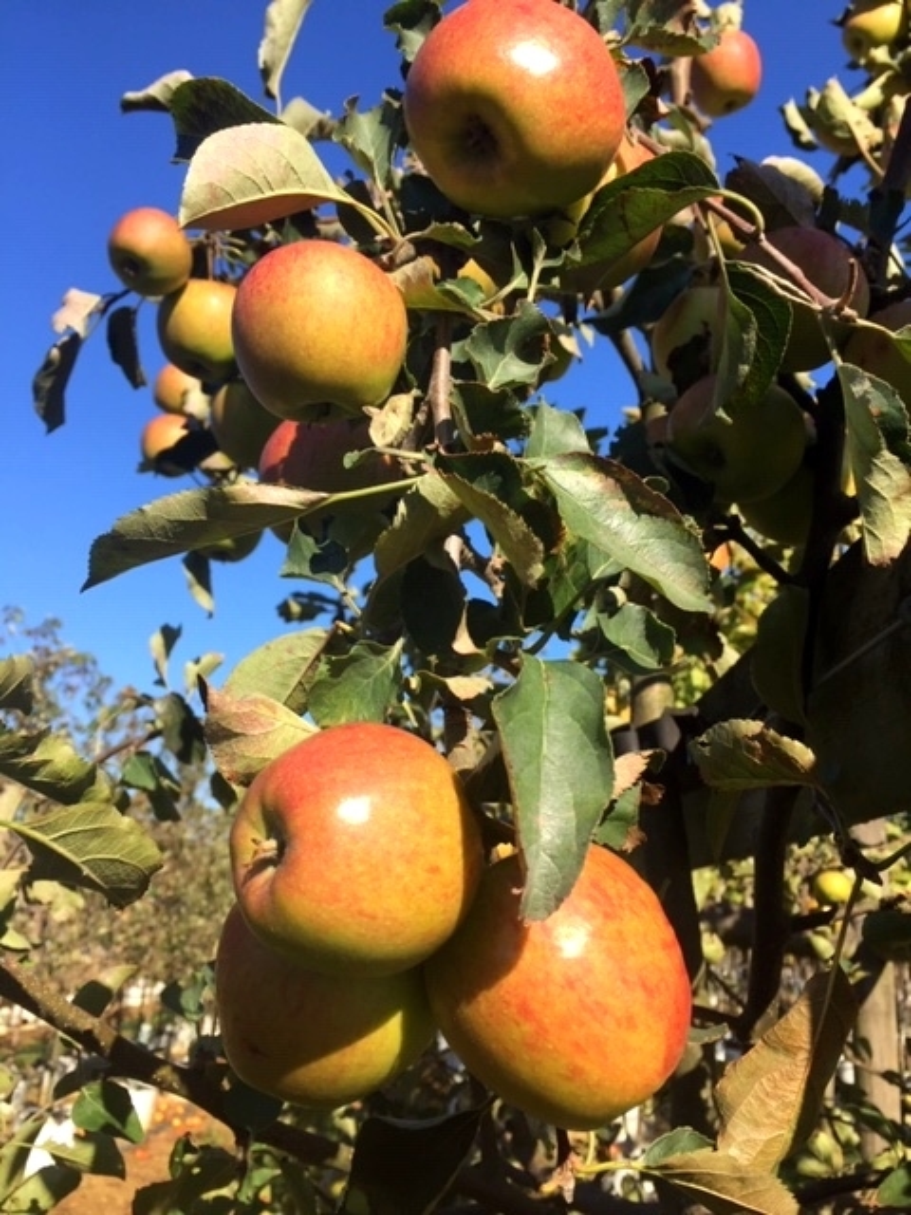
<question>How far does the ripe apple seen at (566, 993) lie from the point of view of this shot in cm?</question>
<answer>About 49.2cm.</answer>
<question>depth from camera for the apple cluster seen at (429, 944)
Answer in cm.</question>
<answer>About 48.7cm.</answer>
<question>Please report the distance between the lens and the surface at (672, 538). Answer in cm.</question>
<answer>About 50.9cm.</answer>
